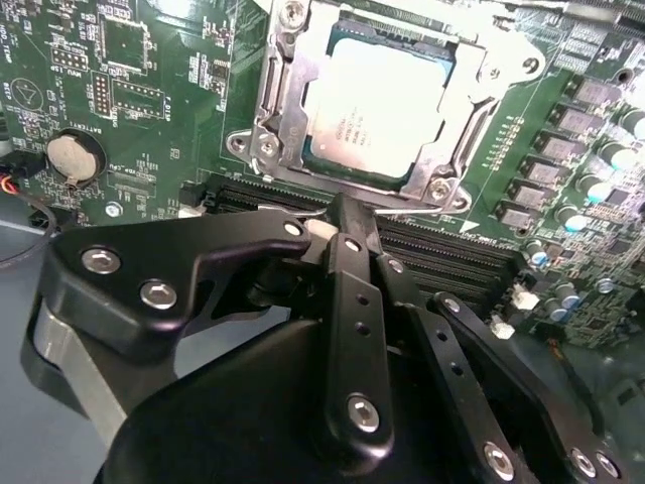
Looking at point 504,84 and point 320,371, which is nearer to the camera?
point 320,371

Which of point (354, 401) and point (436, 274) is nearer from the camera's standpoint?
point (354, 401)

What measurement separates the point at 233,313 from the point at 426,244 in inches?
4.16

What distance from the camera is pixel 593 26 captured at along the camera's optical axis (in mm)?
128

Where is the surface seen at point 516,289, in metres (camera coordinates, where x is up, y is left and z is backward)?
(-0.022, -0.086, -0.175)

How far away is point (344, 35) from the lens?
0.428 feet

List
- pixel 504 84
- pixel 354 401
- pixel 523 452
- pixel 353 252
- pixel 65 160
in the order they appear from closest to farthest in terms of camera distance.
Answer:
1. pixel 354 401
2. pixel 523 452
3. pixel 353 252
4. pixel 504 84
5. pixel 65 160

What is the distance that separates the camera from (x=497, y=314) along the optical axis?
0.608ft

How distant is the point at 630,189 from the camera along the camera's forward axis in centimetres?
16.0

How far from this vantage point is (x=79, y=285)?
0.212ft

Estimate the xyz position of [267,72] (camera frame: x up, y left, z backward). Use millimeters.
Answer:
(59, 19, -140)

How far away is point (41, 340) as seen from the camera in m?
0.072

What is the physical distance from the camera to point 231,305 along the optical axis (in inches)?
4.11

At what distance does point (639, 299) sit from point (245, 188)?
0.191m

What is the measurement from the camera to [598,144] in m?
0.150

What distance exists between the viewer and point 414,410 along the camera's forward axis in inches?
3.06

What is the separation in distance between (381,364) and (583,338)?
0.613 ft

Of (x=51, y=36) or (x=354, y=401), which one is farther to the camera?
(x=51, y=36)

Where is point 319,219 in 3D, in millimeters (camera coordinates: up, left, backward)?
(8, 0, -160)

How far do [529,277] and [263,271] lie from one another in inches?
4.85

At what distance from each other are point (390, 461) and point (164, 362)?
0.042 metres

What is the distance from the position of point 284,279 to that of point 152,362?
0.045 meters

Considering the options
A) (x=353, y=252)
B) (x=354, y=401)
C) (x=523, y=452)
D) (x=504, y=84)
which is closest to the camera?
(x=354, y=401)
